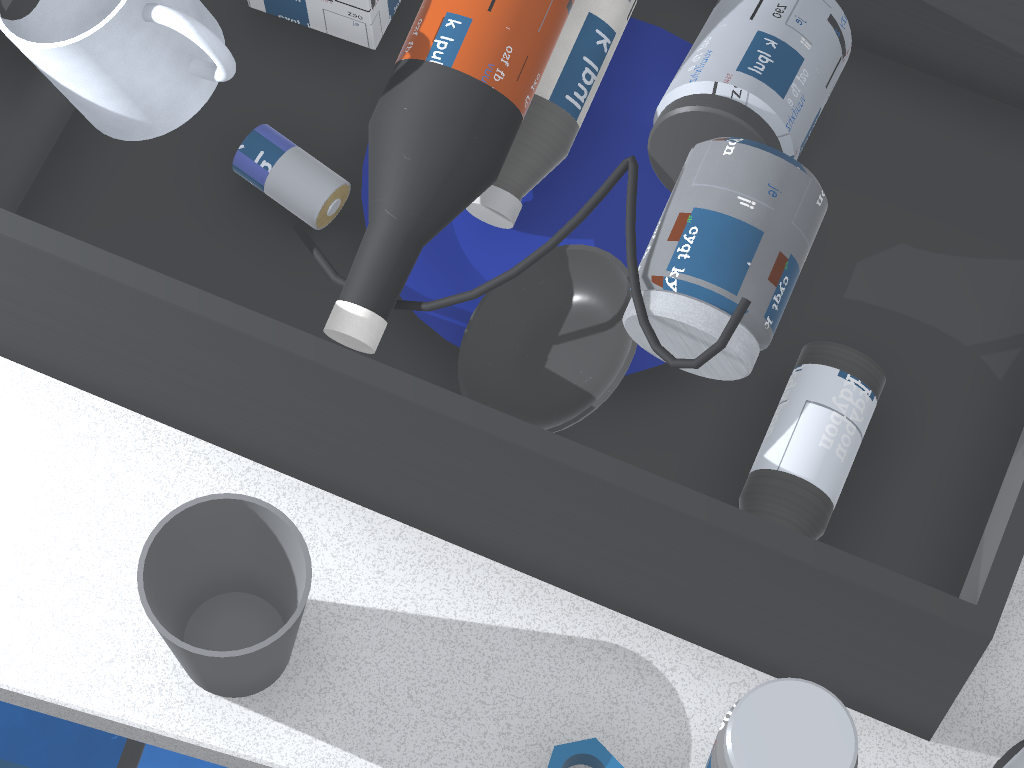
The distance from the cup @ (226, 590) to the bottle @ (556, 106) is 1.1 feet.
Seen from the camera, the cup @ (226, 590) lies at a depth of 4.9 feet.
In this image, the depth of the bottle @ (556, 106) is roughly 5.1 feet.
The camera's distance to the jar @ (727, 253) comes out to 4.6 feet.
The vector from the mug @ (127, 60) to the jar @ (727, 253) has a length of 1.1 feet.
